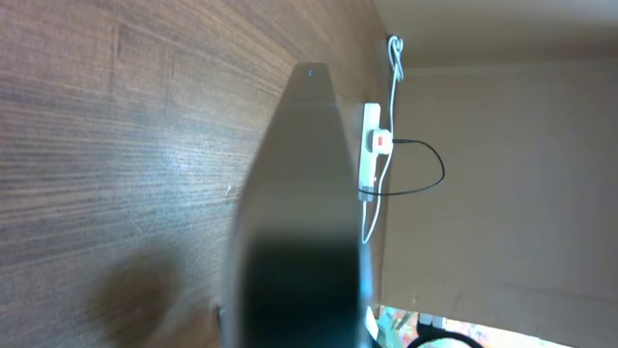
What's the depth of the surface at x=371, y=16 in this frame in meters? No need to be exact.
0.64
What's the distance to the surface at x=105, y=118 from the camera position in meters? No need to be exact.
0.16
Is the surface at x=207, y=208 nearer to the camera than the surface at x=80, y=208, or the other way round?
surface at x=80, y=208
Estimate how far the surface at x=547, y=306 lies from the surface at x=207, y=208 in the physical scene. I need it in meters. No need to be exact.
1.02
the surface at x=93, y=174 or the surface at x=547, y=306 nearer to camera
surface at x=93, y=174
How far away from the viewer does the surface at x=522, y=49 sit in meters? No need to be exact.
0.82
